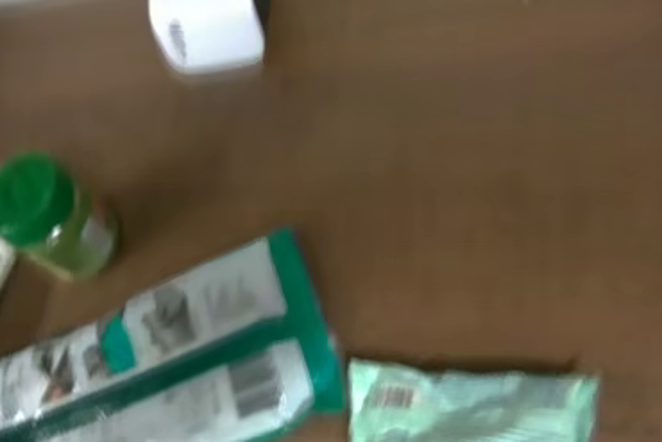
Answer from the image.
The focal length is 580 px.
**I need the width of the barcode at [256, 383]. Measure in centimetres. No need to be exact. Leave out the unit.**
3

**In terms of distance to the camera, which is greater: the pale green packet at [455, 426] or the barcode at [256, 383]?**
barcode

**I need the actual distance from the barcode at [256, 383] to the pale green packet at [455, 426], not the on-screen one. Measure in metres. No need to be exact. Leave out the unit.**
0.12

